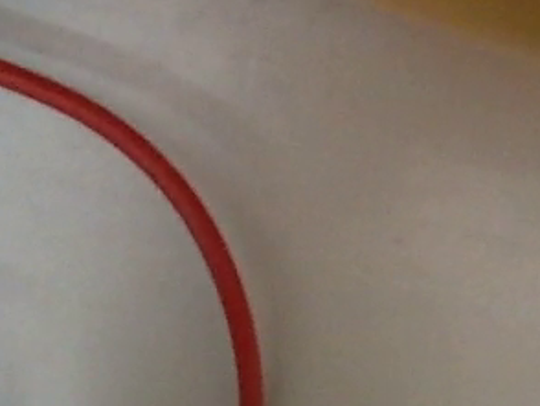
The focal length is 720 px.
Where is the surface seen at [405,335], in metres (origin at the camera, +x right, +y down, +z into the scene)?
(0.018, 0.018, 0.095)

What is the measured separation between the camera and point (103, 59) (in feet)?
0.305

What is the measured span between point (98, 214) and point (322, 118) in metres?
0.032

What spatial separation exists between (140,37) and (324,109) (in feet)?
0.082

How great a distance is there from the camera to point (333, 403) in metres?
0.097

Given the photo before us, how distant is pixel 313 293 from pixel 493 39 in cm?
3.9

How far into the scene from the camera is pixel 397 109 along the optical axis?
93mm

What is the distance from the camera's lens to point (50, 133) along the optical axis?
9.4 centimetres

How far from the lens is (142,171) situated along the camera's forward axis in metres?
0.094

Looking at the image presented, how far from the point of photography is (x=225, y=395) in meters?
0.097

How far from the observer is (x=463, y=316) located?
3.74 inches

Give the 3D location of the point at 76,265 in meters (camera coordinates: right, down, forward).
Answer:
(-0.026, 0.008, 0.096)

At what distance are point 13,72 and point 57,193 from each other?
1.6cm

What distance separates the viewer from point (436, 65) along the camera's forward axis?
9.2cm

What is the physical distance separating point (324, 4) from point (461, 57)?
0.018 metres

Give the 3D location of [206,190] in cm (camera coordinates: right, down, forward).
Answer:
(-0.8, -0.2, 9.4)

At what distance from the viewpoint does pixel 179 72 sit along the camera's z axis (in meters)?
0.093

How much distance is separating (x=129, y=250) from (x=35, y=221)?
13mm
